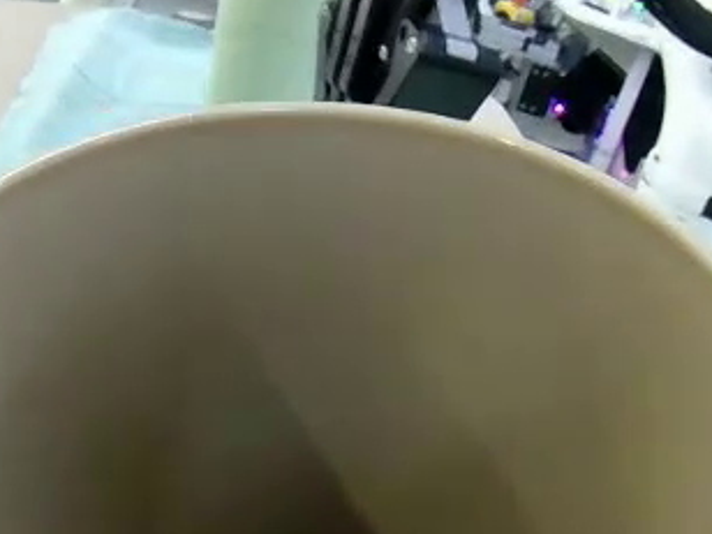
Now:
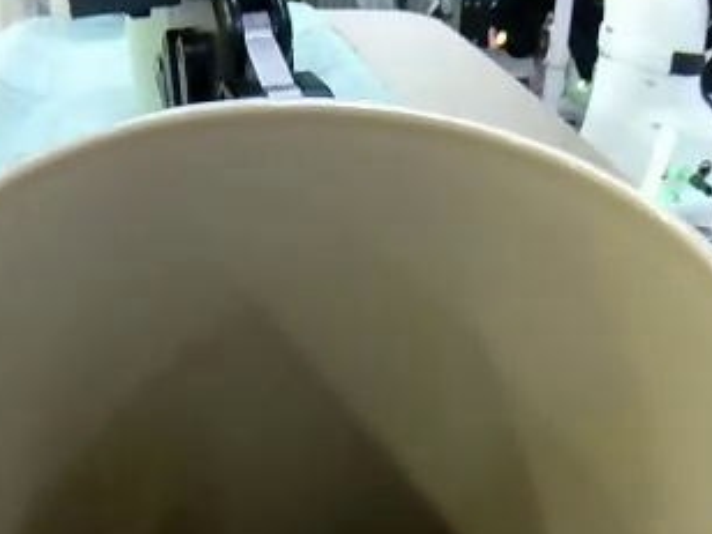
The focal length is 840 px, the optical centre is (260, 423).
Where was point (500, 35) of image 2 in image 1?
[559, 107]
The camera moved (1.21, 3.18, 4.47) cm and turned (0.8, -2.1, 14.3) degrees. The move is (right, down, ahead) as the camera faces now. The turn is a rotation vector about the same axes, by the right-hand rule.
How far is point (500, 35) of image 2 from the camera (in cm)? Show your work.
Match in image 1: (559, 107)
Lens distortion: too large to triangulate
Depth ≈ 262.1 cm
